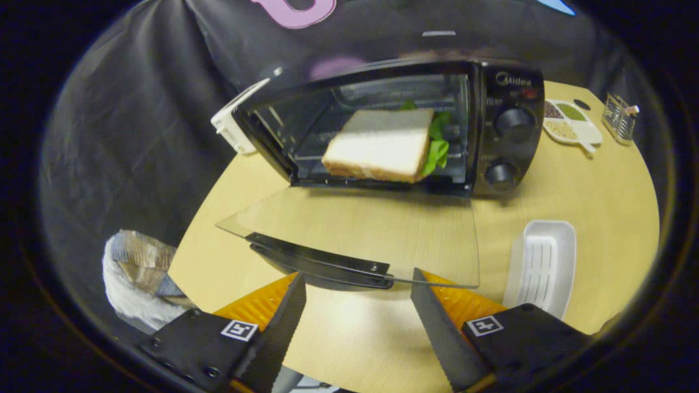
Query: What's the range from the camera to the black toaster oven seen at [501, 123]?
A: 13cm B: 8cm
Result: A: 13cm
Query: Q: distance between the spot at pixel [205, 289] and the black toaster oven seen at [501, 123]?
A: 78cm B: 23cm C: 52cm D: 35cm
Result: C: 52cm
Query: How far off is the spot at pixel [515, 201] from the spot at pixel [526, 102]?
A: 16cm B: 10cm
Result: A: 16cm
